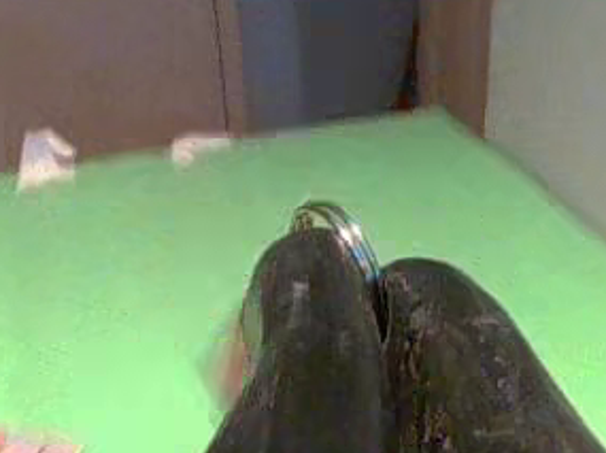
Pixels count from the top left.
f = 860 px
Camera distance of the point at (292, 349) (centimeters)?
7.1 cm

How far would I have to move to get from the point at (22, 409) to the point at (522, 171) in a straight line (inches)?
17.1 in

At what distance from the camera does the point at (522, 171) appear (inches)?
27.8 in

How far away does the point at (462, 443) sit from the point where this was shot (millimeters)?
63 mm

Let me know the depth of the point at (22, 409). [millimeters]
458 mm

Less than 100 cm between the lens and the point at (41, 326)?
yes

